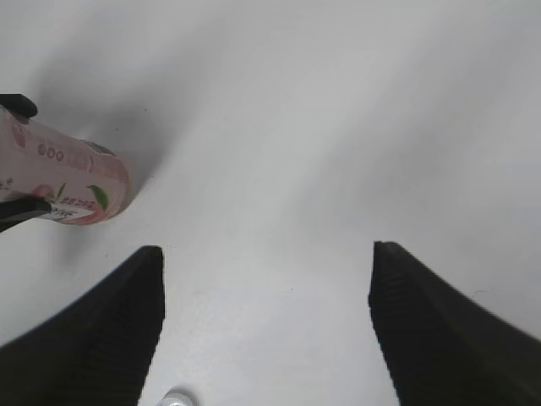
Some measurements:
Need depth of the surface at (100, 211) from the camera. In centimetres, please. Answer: ~30 centimetres.
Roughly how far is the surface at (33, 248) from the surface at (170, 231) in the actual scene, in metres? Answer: ~0.12 metres.
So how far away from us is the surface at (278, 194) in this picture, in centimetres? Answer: ~31 centimetres.
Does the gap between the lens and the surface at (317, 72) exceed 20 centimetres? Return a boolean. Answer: True
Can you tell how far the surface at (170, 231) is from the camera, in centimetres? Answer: ~32 centimetres.
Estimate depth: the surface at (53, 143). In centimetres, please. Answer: ~25 centimetres.
